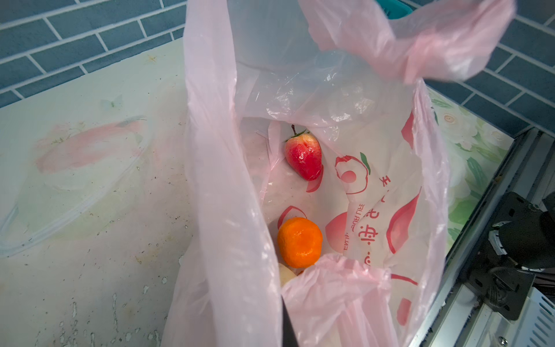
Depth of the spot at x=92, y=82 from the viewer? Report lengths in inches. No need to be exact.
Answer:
16
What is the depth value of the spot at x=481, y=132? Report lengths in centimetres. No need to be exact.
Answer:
42
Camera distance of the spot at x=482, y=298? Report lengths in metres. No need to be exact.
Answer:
0.27
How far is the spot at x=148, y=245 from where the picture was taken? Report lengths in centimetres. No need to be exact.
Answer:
28
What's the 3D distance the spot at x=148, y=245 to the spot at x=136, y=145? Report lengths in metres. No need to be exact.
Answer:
0.18
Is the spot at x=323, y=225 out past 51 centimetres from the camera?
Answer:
No
